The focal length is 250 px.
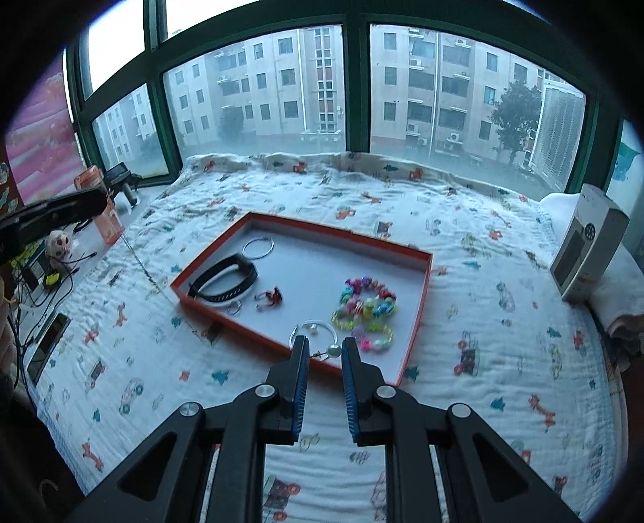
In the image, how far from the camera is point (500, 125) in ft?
1.234

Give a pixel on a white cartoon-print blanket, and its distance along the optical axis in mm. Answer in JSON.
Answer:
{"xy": [482, 321], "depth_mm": 256}

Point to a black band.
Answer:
(226, 282)

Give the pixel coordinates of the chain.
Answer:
(147, 273)

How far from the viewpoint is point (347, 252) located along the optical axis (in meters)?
0.356

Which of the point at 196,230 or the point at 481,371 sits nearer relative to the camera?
the point at 481,371

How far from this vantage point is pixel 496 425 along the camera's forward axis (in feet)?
0.547

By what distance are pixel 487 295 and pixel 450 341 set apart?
10.4 centimetres

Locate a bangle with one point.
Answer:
(314,327)

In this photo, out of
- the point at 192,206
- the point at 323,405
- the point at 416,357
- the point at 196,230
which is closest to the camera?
the point at 323,405

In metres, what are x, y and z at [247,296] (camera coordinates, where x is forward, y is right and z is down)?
(0.305, -0.097, 0.023)

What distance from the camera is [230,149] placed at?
623 mm

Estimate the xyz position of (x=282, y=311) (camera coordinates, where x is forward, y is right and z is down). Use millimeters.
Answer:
(286, -48, 40)

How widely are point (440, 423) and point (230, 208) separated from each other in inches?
19.67

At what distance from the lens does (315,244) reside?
370 millimetres

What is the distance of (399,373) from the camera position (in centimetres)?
21.1

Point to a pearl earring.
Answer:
(332,351)

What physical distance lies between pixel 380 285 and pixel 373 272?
38mm

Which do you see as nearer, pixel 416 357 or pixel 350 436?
pixel 350 436

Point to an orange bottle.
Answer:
[107, 211]

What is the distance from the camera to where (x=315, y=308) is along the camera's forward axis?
0.941ft

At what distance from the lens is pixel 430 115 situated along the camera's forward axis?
428 millimetres

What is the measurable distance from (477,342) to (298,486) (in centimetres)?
23.7
